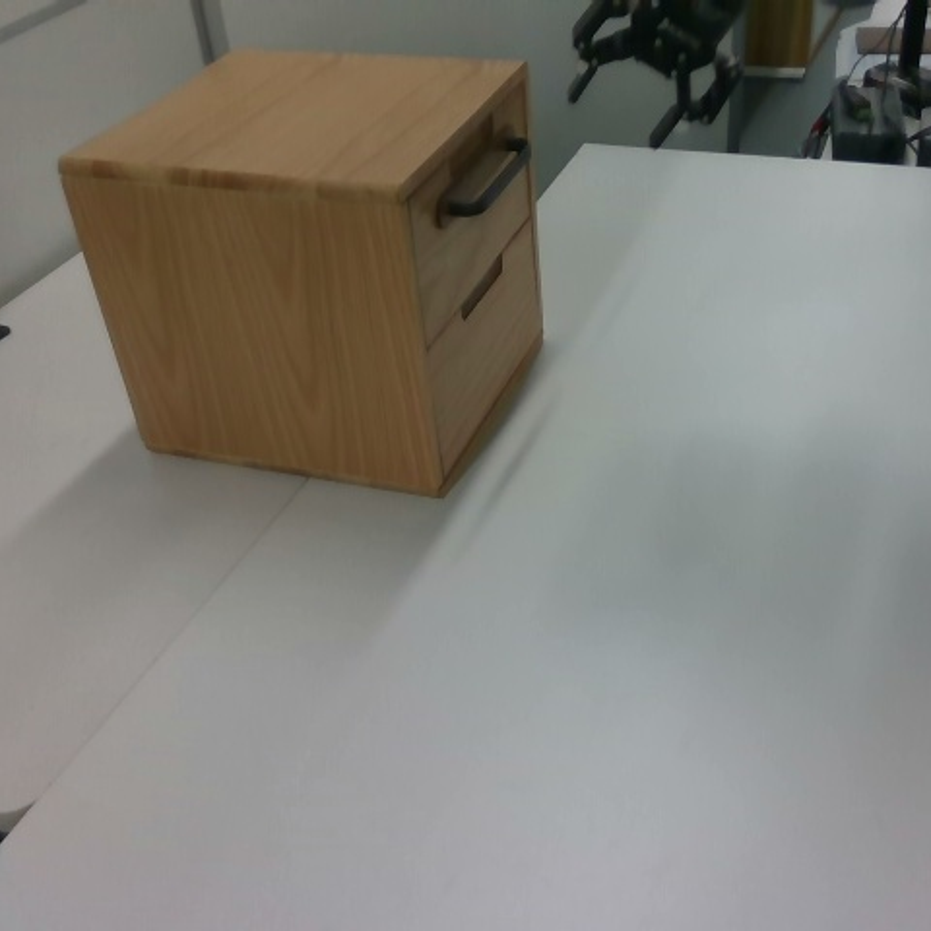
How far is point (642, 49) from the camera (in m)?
1.025
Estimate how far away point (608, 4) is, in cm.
100.2
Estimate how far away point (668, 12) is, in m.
0.989
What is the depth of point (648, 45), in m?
1.019
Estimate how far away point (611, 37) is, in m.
1.044
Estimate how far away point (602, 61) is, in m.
1.039
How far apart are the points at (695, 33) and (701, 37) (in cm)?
0.7
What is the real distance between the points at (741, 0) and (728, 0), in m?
0.014
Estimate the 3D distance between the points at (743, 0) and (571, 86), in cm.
16.7
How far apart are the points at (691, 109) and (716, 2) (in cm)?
11.3
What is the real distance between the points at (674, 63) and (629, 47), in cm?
4.4
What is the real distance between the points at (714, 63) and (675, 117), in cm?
5.8
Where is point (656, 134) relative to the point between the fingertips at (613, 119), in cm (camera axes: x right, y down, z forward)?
4.0, 1.2, 0.8
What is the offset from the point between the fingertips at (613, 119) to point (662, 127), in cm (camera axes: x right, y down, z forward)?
4.5, 0.7, 0.2
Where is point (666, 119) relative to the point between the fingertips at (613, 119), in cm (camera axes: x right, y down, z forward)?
4.8, 0.0, 0.0
